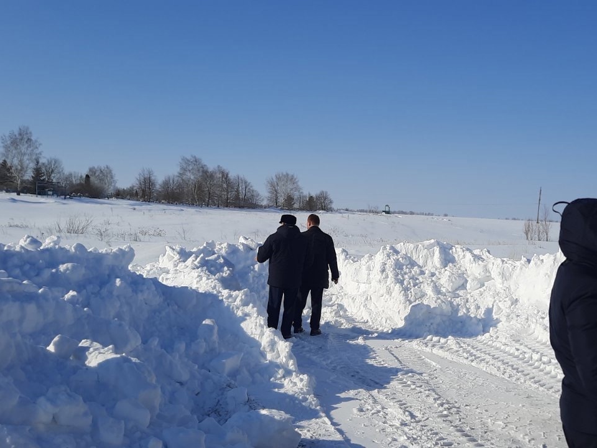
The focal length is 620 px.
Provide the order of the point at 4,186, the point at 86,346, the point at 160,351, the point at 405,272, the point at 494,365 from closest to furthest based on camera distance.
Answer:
the point at 86,346 → the point at 160,351 → the point at 494,365 → the point at 405,272 → the point at 4,186

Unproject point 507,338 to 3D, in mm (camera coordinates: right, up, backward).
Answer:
(2789, -1525, -8044)

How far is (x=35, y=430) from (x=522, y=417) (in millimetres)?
3627

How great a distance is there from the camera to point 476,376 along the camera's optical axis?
6.34 m

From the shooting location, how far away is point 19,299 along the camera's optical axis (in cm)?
511

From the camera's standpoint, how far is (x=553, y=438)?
179 inches

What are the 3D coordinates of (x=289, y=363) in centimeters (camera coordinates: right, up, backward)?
(-8, -141, -632)

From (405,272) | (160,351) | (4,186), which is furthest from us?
(4,186)

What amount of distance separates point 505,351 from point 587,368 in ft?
17.3

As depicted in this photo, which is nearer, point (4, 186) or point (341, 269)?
point (341, 269)

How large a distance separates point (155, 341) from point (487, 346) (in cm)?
422

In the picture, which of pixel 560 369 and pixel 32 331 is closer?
pixel 32 331

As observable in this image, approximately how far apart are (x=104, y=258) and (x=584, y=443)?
584 centimetres

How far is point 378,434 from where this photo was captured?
15.6 feet

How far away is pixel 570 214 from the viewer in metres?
2.59

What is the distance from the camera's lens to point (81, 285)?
6.45 meters

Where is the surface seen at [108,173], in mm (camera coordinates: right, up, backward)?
(-22113, 5957, -76070)

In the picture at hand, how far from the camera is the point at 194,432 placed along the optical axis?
13.1 feet

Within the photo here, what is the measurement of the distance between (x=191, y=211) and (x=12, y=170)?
28.7 m

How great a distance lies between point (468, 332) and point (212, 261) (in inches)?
165

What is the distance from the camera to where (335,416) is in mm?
5212

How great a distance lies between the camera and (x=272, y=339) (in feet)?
22.0

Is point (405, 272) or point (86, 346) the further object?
point (405, 272)
